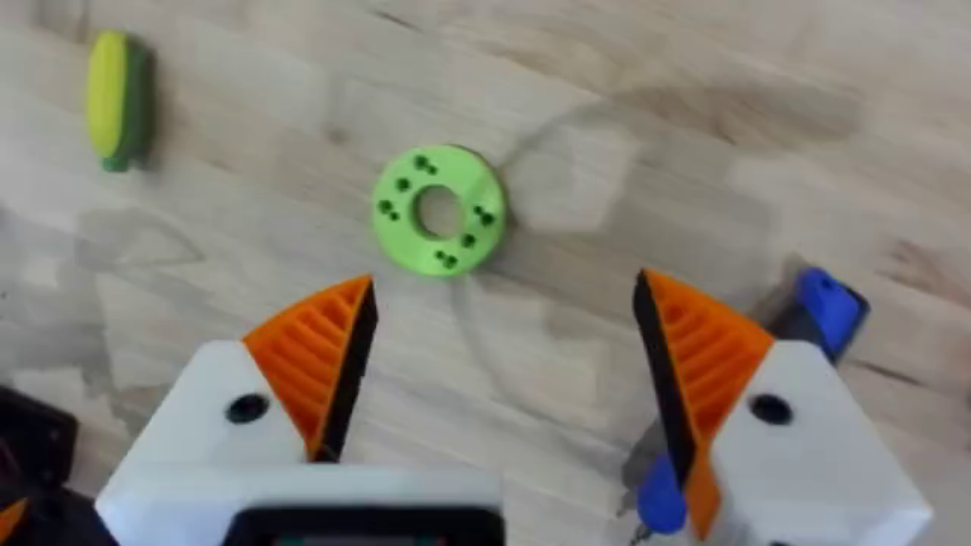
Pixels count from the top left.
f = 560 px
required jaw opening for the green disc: 88 millimeters
